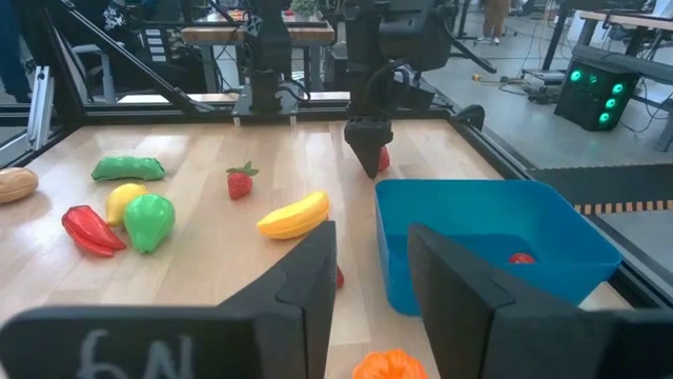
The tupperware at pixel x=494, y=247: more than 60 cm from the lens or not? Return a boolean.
False
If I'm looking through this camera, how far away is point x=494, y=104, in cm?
332.5 cm.
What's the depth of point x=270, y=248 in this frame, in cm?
36.6 cm.
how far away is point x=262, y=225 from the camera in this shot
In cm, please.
36.7 cm.
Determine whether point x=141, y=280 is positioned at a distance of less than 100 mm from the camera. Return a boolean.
False
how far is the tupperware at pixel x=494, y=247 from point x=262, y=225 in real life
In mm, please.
253 mm.
